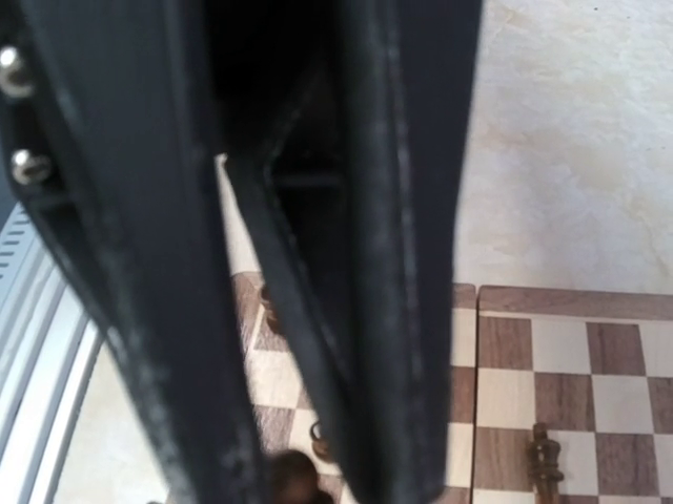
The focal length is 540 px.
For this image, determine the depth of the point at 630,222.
335 mm
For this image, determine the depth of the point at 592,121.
399 mm
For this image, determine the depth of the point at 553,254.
328 mm
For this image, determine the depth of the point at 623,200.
347 mm
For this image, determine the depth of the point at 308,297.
80 mm
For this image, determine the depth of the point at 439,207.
61 mm
